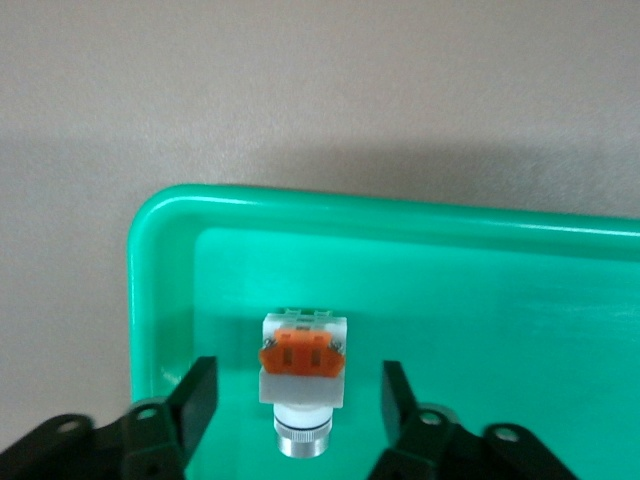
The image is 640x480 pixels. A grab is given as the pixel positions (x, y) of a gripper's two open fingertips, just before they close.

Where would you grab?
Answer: [[246, 369], [367, 375]]

